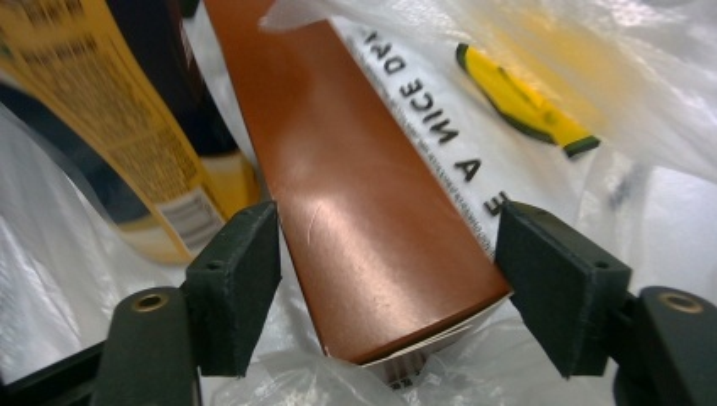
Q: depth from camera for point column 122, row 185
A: 0.110m.
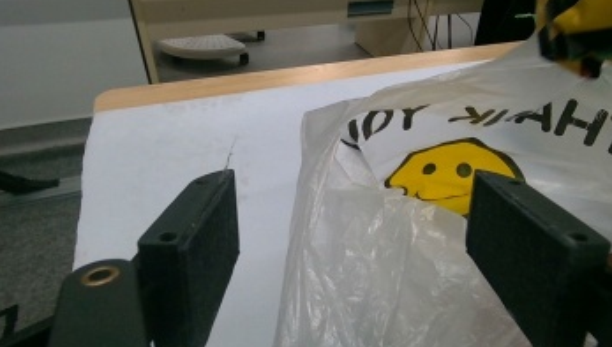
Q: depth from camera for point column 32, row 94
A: 1.248m.
